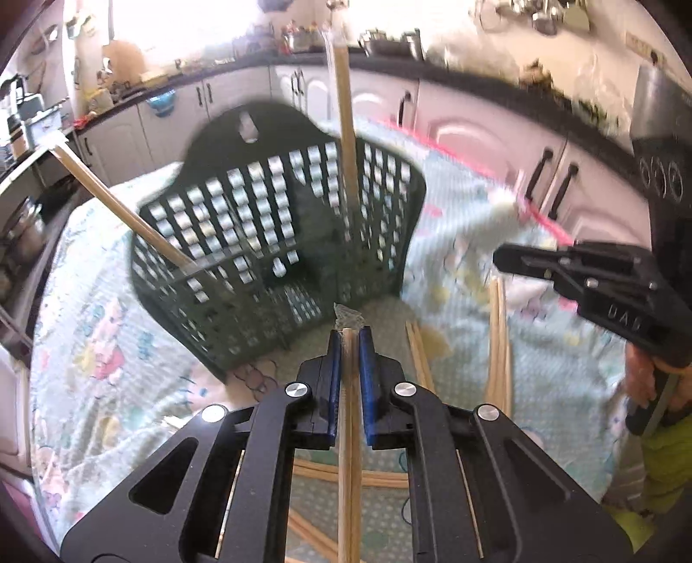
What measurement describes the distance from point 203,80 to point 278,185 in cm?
155.2

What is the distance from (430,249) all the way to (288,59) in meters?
1.31

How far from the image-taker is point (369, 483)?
13.0cm

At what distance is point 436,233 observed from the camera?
282 mm

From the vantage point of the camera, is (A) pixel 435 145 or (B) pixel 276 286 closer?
(B) pixel 276 286

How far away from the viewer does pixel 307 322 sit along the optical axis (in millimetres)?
200

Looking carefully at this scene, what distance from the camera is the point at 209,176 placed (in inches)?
5.88

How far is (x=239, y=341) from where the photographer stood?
0.17 meters

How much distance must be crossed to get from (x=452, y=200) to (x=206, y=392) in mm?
366

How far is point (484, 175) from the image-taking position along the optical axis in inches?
15.84

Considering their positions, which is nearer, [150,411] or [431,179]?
[150,411]

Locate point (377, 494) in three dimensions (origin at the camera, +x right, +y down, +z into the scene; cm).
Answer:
(2.0, 13.9, 12.7)

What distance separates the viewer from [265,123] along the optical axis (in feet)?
0.48

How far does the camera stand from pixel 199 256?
0.591 ft

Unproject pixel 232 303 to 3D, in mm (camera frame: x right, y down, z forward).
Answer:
(-63, 15, 140)

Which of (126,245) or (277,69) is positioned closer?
(126,245)

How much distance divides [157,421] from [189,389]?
1.65 inches
